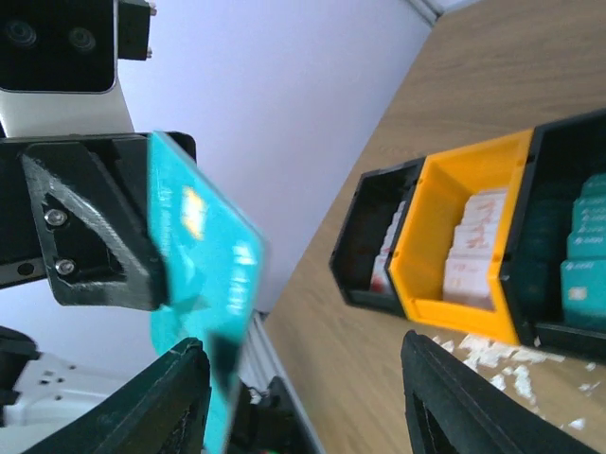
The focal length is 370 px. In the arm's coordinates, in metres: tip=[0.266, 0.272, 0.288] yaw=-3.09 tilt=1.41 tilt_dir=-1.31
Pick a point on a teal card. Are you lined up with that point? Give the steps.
Teal card: pixel (211, 248)
Going straight down, the gripper lands at: (306, 355)
Offset right in the picture ≈ 0.010 m (measured parallel to the ground, though from here the point appears left of the landing spot)
Offset up in the picture ≈ 0.011 m
Picture right, in the arm's axes = (cos(yaw), sin(yaw)) = (cos(-3.09), sin(-3.09)) = (-0.999, -0.052)
Picture up, in the arm's axes = (-sin(yaw), cos(yaw)) = (0.052, -0.999)
Move = offset right · picture right + offset up · picture up = 0.010 · (-0.999, -0.052) + 0.011 · (0.052, -0.999) = (-0.009, -0.012) m
New position = tip + move = (0.266, 0.272) + (-0.009, -0.012) = (0.257, 0.260) m
Distance to move = √((-0.009)² + (-0.012)²) = 0.015 m
Lined up (within 0.02 m)? 0.015 < 0.02, so yes
